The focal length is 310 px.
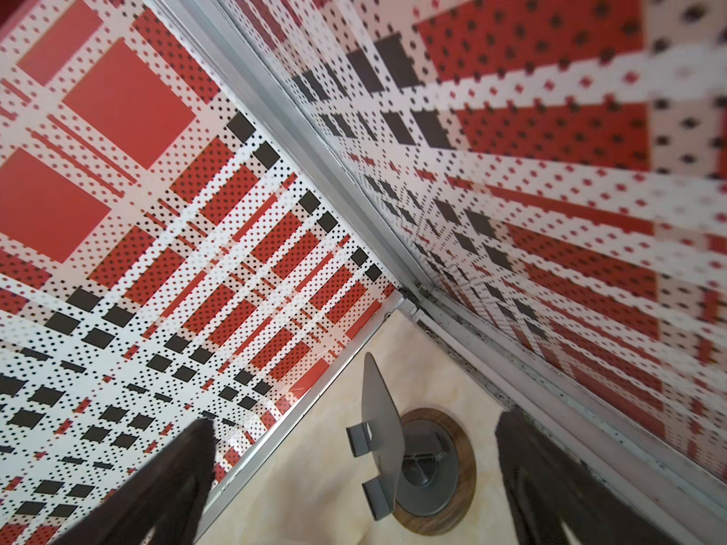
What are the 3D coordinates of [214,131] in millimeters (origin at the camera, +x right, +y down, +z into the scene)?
(-145, -129, 291)

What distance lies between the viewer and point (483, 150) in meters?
0.137

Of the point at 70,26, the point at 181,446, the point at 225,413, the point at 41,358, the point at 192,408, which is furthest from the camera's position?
the point at 225,413

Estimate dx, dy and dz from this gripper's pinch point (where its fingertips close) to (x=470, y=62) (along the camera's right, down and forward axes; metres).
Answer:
(0.040, -0.117, 0.010)

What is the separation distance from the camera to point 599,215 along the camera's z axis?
0.381 ft

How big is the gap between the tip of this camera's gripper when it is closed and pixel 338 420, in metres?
0.304

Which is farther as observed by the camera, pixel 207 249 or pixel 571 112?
pixel 207 249

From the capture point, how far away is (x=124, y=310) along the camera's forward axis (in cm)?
32.1

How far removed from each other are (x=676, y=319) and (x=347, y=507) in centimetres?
31.0

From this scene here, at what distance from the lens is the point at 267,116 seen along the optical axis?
28.1 cm

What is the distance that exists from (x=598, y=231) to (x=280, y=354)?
395mm

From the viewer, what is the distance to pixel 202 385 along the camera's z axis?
0.403m

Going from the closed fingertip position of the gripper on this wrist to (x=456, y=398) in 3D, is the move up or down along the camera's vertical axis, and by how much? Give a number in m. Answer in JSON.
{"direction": "down", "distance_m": 0.068}

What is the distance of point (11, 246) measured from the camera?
25.7 cm

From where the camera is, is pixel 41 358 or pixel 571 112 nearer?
pixel 571 112

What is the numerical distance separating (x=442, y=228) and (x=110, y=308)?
343 mm

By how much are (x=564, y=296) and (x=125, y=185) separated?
0.365 m

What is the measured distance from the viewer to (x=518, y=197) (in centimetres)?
14.4

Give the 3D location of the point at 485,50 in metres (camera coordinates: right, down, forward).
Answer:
(0.039, -0.067, 0.098)

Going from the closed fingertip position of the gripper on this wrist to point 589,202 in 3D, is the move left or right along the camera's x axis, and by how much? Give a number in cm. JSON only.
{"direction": "right", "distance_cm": 8.6}

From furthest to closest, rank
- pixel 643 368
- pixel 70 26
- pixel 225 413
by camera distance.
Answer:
pixel 225 413 > pixel 70 26 > pixel 643 368

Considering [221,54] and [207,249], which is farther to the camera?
[207,249]

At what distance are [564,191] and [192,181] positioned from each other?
312 millimetres

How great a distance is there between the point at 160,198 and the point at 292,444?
0.313m

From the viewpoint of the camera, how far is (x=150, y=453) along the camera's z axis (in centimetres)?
40.7

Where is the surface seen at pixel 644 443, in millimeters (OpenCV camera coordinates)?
(222, 127, 249)

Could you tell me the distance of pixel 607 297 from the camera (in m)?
0.153
